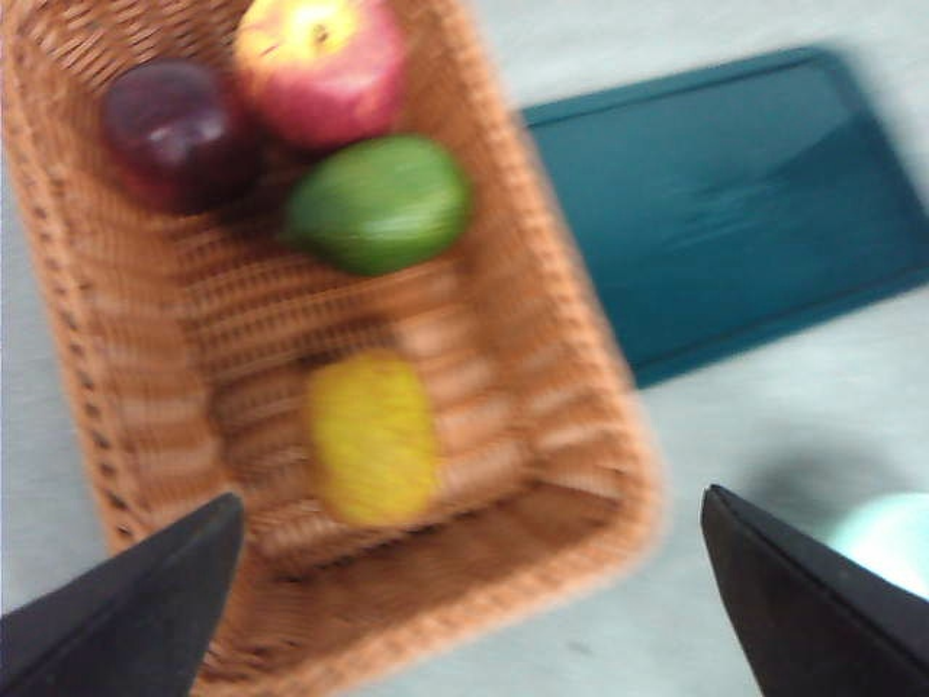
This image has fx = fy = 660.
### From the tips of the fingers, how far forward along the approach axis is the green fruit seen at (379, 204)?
About 17.0 centimetres along the axis.

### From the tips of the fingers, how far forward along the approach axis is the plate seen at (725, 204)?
About 26.9 centimetres along the axis.

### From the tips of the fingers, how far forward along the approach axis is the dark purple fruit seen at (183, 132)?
About 16.5 centimetres along the axis.

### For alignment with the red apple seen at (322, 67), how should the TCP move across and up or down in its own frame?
The in-plane displacement from the gripper axis to the red apple seen at (322, 67) amounts to 6.2 centimetres to the left and 8.4 centimetres up.

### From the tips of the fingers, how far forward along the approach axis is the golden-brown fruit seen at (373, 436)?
About 11.5 centimetres along the axis.

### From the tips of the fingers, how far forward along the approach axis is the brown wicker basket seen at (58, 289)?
About 13.0 centimetres along the axis.

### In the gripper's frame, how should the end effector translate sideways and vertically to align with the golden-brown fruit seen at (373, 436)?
Move 3.9 centimetres to the left and 4.6 centimetres down.

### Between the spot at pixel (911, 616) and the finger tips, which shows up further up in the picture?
In the picture, the finger tips appear further up.

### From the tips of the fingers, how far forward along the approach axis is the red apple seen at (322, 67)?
About 18.1 centimetres along the axis.

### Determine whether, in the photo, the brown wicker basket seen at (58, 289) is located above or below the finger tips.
In the photo, the brown wicker basket seen at (58, 289) is above the finger tips.

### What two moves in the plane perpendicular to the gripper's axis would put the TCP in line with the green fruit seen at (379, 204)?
Aligning the claw with the green fruit seen at (379, 204) in the gripper's own frame takes 4.0 centimetres to the left and 3.2 centimetres up.

